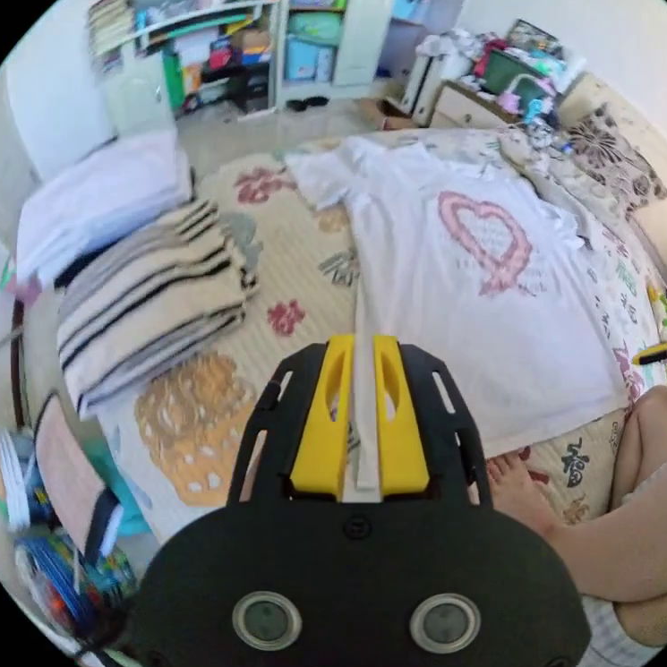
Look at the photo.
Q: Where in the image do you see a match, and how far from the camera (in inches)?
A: no match in this image
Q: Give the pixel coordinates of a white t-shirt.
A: 468,294
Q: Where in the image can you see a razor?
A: not in view
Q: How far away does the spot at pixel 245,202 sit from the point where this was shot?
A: 16.5 in
